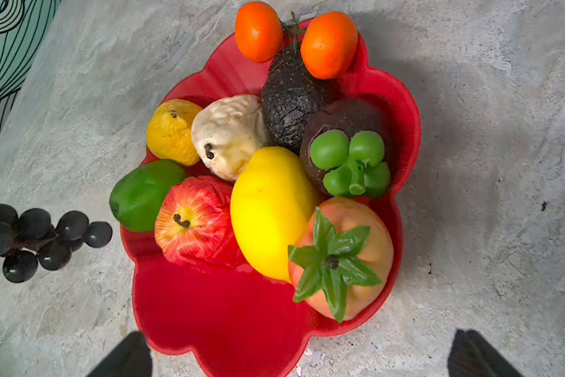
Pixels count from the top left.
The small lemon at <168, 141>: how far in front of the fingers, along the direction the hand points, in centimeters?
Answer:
22.1
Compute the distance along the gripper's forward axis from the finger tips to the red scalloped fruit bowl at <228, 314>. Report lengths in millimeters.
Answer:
131
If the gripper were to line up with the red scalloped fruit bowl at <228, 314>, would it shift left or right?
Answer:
left
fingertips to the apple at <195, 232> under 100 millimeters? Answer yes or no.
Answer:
no
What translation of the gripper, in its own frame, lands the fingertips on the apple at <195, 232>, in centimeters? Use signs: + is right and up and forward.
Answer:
(-7.1, -8.8, 14.7)
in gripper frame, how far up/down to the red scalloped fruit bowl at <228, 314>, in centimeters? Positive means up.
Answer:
-14.5
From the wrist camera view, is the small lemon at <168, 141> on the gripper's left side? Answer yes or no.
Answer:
yes
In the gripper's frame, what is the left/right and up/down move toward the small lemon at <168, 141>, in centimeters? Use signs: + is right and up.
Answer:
(-10.7, -5.9)
